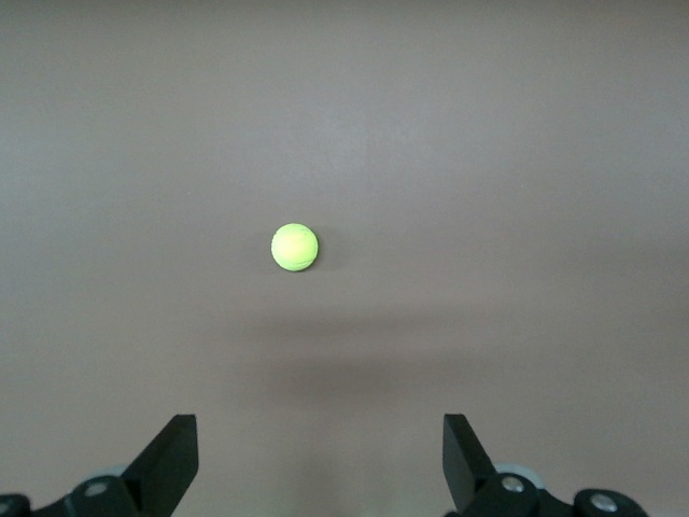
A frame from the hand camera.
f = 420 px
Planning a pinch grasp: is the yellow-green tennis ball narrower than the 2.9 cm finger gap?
no
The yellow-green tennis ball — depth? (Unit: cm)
About 57.9 cm.
